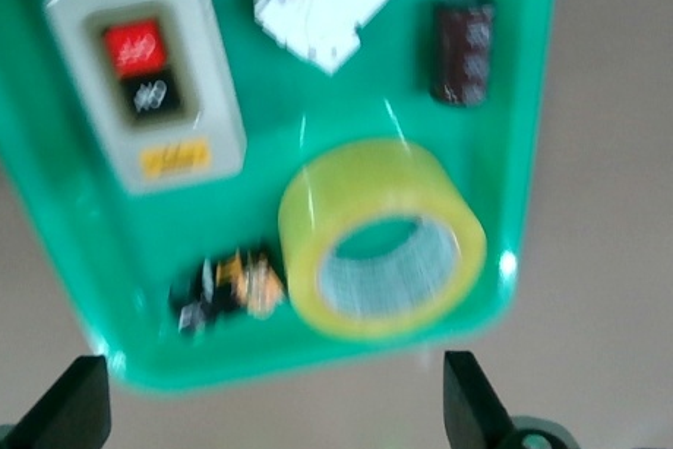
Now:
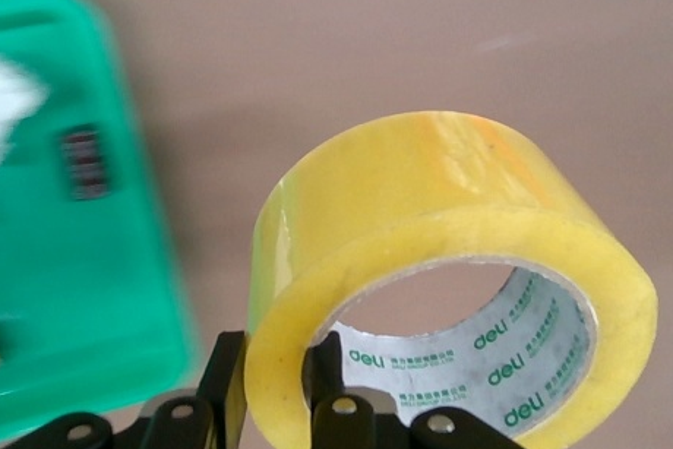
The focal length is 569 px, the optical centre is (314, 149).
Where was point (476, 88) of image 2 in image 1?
out of view
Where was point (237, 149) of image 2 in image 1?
[640, 40]
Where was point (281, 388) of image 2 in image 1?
moved
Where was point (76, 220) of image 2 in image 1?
[411, 123]
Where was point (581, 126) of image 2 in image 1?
out of view
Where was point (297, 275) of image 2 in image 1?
moved
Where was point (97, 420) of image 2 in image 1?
on the gripper
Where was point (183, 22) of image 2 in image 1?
out of view
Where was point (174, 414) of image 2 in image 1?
on the gripper
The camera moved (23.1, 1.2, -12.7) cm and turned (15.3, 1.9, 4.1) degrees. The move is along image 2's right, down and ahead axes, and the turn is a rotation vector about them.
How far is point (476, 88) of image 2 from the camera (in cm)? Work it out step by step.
In image 1: out of view, so can't triangulate
Estimated depth ≈ 48.2 cm
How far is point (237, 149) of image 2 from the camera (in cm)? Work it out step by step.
In image 1: (640, 40)
Lens distortion: small
Corrected for the turn = (640, 40) rotated by (-15.3, -1.9, -4.1) degrees = (606, 172)
Parallax in x = 606 - 237 = 369 px
Pixels from centre = 606 - 314 = 292 px
Depth = (focal length × move right - pixels from centre × move ahead) / parallax = (569 × 23.1 - 292 × (-12.7)) / 369 = (13143.9 - (-3708.4)) / 369 = 16852.3 / 369 = 45.7 cm
